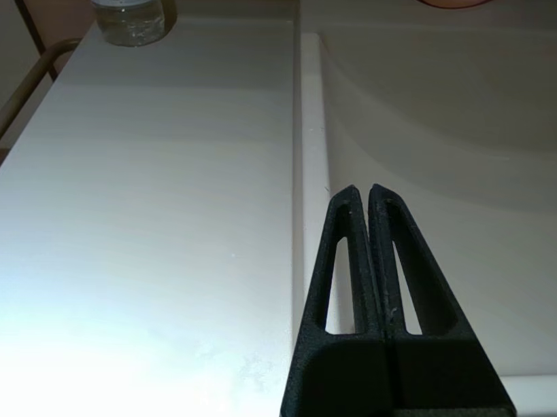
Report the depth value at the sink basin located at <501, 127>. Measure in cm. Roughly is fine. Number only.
43

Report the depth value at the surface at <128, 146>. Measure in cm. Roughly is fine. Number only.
37

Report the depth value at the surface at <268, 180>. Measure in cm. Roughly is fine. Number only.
34

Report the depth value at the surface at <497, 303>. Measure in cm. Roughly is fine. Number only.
33

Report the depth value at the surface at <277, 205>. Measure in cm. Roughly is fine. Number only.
33

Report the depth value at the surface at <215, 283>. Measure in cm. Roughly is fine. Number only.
28

